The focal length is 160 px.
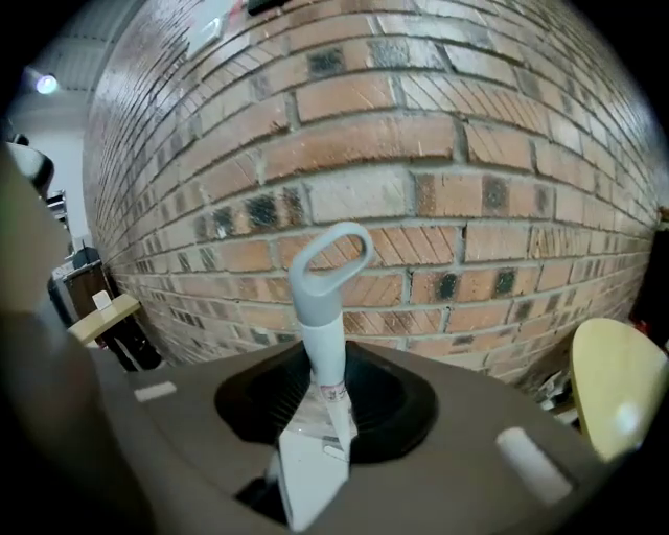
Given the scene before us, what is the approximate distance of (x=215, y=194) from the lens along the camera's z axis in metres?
0.20

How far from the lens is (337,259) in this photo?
20.5 cm

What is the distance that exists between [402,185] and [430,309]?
17.4cm

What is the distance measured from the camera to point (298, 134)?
153 mm

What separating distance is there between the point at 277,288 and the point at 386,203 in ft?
0.66

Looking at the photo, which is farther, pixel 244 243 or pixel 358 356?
pixel 244 243

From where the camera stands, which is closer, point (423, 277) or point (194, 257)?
point (423, 277)

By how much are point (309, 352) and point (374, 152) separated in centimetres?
19.6

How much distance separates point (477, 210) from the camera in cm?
14.5

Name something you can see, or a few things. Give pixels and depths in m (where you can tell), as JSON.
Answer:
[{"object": "broom", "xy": [319, 313]}, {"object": "brick wall", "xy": [438, 136], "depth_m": 0.125}]

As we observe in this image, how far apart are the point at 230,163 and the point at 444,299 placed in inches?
14.31

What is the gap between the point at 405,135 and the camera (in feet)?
0.44

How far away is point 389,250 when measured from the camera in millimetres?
187

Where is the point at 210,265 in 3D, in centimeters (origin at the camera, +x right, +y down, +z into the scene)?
(-24.2, 0.2, 26.3)

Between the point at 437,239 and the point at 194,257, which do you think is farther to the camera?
the point at 194,257

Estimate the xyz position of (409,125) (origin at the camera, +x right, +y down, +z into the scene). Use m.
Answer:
(0.081, -0.150, 0.128)

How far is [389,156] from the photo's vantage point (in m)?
0.15

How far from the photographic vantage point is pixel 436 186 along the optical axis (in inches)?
5.81
